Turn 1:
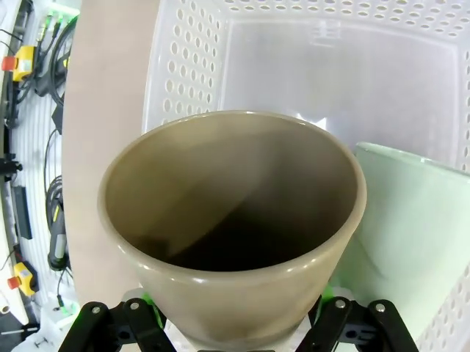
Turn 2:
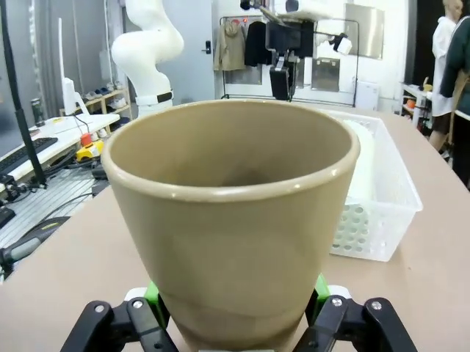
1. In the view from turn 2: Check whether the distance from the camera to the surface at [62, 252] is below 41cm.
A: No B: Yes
B: Yes
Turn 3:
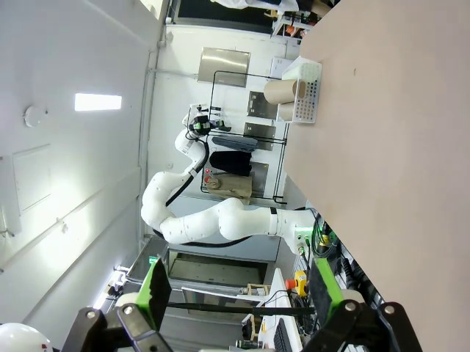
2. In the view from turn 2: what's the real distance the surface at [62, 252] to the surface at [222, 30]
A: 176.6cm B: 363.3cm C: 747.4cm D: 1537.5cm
B: 363.3cm
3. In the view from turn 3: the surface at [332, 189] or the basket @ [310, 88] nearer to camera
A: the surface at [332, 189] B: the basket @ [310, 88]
A: the surface at [332, 189]
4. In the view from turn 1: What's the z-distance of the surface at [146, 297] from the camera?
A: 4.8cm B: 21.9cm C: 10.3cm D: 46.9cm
C: 10.3cm
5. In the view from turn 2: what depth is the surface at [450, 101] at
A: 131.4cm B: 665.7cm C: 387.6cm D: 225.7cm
A: 131.4cm
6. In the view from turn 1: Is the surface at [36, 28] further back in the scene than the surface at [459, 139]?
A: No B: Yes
B: Yes
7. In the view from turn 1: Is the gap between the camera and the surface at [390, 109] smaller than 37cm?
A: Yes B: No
A: Yes
